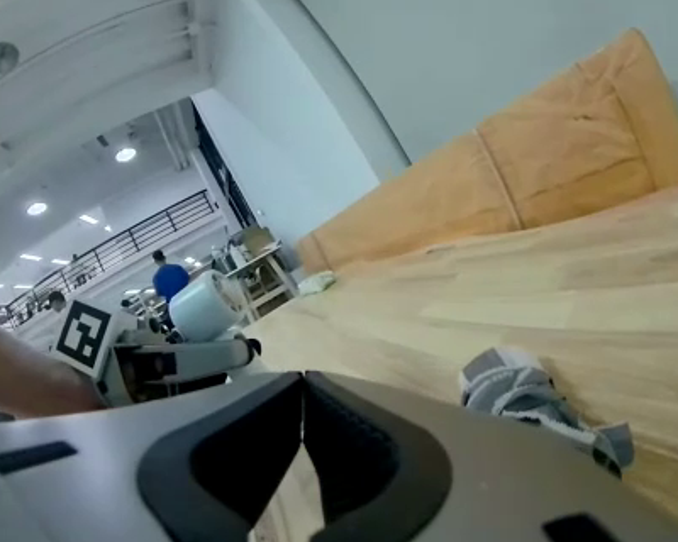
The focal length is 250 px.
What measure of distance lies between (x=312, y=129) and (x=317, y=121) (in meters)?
0.07

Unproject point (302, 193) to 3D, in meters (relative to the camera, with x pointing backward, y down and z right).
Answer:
(-1.562, -0.489, -0.226)

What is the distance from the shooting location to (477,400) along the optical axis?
0.610 feet

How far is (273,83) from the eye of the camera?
1.12m

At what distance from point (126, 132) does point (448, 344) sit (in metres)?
6.52

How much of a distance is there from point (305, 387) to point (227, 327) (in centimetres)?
15.4

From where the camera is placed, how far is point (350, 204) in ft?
3.89

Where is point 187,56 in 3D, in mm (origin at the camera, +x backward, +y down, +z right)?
(-1586, -1894, -1295)

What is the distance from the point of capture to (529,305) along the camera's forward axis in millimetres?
310

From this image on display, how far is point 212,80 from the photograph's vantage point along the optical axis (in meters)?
1.75

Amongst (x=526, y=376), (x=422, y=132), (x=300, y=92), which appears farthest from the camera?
(x=300, y=92)

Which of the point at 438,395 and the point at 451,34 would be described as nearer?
the point at 438,395

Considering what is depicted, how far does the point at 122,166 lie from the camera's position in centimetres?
419.5

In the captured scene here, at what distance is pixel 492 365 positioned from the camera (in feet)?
0.68

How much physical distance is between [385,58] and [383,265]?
78.4cm

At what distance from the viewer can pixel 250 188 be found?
2.52 meters

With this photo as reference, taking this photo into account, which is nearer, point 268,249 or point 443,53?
point 443,53

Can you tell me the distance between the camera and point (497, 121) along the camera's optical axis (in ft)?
1.56

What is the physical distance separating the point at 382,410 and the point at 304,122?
1.30 m

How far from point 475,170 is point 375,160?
1.448 feet

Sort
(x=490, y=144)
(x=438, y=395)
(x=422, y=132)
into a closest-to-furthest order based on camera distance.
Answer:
(x=438, y=395)
(x=490, y=144)
(x=422, y=132)

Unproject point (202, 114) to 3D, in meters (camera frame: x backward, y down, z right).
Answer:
(-2.640, -1.996, -1.702)
